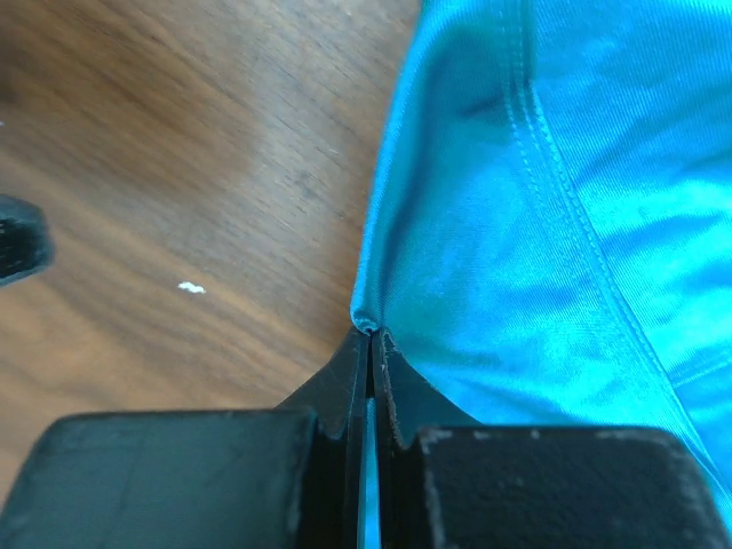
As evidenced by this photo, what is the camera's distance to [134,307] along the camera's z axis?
15.7 centimetres

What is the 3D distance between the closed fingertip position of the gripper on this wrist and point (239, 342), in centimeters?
4.8

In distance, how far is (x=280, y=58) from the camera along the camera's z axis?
0.120 metres

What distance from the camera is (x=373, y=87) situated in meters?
0.122

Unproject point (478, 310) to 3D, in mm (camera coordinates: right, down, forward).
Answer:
(33, 9, 145)

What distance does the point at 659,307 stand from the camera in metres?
0.141

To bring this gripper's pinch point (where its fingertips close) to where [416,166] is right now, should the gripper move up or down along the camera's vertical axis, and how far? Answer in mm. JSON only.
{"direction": "up", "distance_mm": 50}

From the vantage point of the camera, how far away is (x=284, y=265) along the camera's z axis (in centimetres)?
14.6

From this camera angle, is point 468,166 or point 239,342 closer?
point 468,166

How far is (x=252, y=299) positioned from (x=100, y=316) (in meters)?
0.058

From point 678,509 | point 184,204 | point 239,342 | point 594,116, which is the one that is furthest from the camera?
point 239,342

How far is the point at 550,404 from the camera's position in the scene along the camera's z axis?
0.158m

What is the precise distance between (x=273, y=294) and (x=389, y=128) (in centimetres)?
6.6

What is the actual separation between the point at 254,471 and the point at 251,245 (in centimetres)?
11.9

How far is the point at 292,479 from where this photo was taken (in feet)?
0.114

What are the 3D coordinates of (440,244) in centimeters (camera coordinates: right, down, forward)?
(2.0, -1.1, 13.7)

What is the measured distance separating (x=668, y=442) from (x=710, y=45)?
0.119m

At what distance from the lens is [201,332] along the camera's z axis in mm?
159

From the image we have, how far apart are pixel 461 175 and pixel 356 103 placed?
3.6 centimetres

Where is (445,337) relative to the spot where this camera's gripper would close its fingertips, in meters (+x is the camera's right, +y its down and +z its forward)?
(0.025, 0.001, 0.001)

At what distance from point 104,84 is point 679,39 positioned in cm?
15.3

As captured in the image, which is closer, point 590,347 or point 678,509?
point 678,509

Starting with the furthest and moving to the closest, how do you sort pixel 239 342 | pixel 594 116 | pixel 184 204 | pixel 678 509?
pixel 239 342 > pixel 184 204 > pixel 594 116 > pixel 678 509

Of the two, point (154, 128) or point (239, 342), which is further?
point (239, 342)

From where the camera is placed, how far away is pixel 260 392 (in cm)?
16.9

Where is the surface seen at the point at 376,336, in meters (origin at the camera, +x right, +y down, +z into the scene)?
(0.000, 0.016, 0.135)

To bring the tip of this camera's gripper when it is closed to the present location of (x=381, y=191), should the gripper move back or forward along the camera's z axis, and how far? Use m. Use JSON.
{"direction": "back", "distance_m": 0.020}
